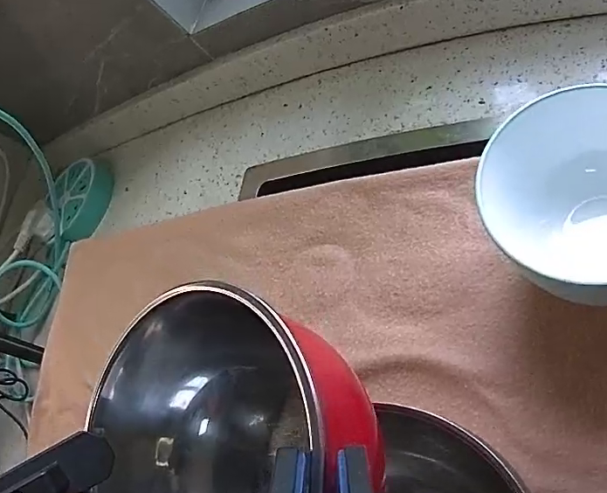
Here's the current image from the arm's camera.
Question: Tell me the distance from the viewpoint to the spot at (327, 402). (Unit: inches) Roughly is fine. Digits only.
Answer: 5

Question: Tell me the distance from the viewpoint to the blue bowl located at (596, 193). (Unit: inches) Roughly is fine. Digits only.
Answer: 9

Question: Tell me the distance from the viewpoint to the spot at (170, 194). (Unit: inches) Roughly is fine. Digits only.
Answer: 21

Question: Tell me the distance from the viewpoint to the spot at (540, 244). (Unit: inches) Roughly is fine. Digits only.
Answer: 9

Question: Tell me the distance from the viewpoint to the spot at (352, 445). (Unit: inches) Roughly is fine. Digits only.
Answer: 5

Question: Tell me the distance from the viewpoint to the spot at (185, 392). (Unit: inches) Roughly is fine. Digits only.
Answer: 7

